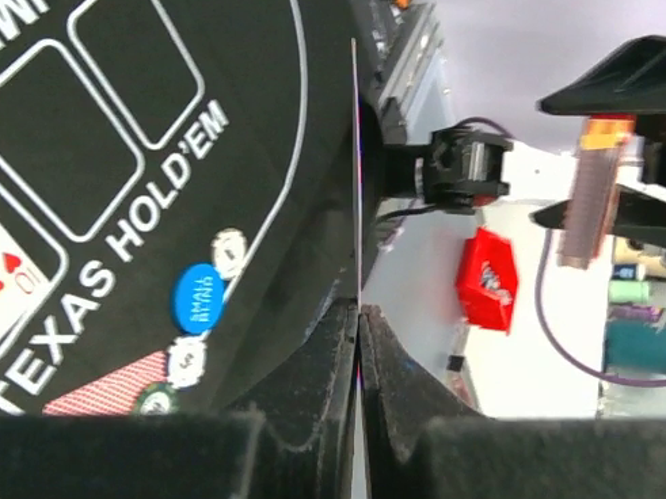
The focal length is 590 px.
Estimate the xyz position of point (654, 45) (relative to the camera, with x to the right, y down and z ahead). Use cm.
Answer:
(17.9, -11.4, 31.3)

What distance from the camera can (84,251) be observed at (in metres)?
0.340

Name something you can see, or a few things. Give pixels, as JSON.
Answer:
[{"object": "single card", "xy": [357, 183]}]

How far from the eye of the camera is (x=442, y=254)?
93.5cm

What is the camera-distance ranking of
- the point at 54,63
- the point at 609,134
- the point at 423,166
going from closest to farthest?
the point at 609,134 → the point at 54,63 → the point at 423,166

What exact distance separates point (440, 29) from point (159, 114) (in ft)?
1.895

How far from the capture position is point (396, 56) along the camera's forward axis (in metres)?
0.722

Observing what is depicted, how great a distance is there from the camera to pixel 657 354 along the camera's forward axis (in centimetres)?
262.5

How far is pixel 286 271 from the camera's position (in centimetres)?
53.4

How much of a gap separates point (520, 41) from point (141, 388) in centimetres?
68.7

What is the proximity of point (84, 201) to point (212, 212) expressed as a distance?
110 millimetres

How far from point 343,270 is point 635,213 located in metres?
0.342

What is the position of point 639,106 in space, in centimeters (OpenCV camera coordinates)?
(15.7, -7.3, 28.9)

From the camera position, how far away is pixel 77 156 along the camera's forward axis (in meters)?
0.332

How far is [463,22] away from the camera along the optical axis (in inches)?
32.14

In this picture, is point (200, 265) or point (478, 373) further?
point (478, 373)

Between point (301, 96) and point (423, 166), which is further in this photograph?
point (423, 166)

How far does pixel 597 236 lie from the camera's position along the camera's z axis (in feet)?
0.900
